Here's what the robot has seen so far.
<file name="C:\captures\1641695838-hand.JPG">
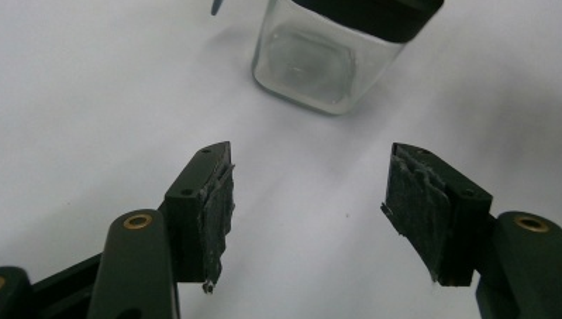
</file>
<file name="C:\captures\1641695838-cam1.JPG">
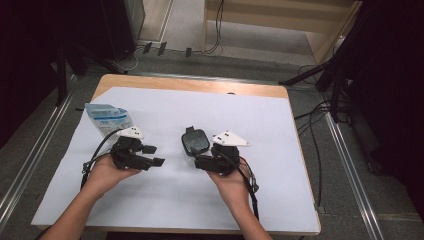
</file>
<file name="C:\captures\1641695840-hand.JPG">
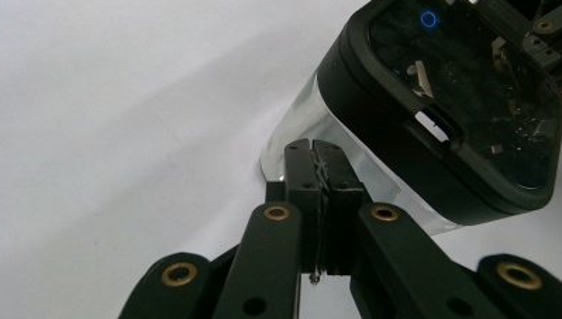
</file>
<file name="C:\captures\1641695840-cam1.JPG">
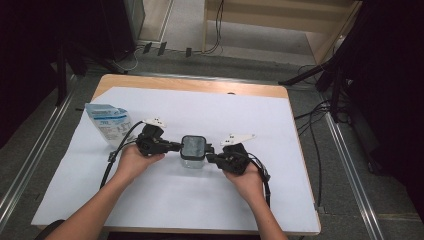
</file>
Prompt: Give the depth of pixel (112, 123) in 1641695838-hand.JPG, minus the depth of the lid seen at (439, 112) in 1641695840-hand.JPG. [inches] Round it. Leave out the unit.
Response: 3

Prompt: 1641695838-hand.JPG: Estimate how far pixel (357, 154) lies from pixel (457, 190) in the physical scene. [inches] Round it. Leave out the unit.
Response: 4

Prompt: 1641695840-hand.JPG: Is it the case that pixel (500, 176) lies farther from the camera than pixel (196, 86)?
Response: no

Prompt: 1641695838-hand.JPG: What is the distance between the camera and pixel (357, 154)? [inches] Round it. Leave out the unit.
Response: 7

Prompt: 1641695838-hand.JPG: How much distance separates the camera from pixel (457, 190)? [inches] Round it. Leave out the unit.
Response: 3

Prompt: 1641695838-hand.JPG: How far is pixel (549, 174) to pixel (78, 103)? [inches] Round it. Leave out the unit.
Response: 12

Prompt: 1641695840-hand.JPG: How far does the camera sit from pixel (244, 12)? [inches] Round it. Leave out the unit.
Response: 8

